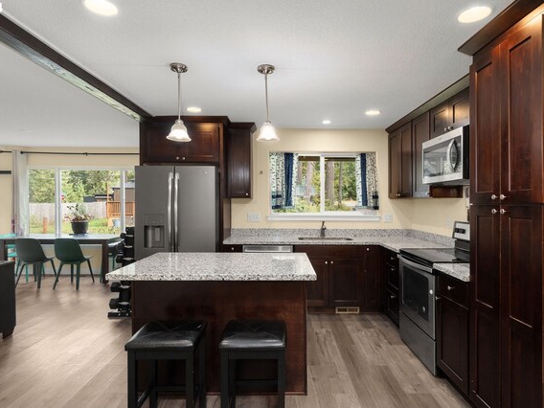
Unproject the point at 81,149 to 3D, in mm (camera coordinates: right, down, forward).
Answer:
(-3616, -1028, 5886)

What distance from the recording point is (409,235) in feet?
14.4

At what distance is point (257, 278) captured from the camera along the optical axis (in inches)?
73.7

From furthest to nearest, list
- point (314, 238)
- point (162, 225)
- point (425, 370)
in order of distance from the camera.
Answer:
point (314, 238), point (162, 225), point (425, 370)

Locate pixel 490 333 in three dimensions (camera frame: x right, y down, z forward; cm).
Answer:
(129, 76, 188)

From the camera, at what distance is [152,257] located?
100 inches

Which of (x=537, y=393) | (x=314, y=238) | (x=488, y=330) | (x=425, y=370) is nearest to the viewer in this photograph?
(x=537, y=393)

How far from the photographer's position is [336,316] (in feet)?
12.5

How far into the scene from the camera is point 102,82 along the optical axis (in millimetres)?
2689

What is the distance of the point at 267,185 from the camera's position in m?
4.46

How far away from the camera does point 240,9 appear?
171 centimetres

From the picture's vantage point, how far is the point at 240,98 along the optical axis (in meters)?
3.11

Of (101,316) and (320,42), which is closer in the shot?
(320,42)

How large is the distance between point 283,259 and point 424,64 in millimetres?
1827

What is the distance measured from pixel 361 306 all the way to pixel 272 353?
2421 mm

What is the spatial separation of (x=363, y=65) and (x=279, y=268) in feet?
5.43

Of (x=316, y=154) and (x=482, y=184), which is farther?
(x=316, y=154)

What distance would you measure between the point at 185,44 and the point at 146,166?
1.73 m

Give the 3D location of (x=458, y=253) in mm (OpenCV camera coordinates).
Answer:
(1713, 454, 2931)

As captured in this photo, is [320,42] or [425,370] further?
[425,370]

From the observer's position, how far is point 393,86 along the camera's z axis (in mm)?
2849

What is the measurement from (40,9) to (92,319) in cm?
323

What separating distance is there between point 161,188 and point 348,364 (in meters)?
2.52
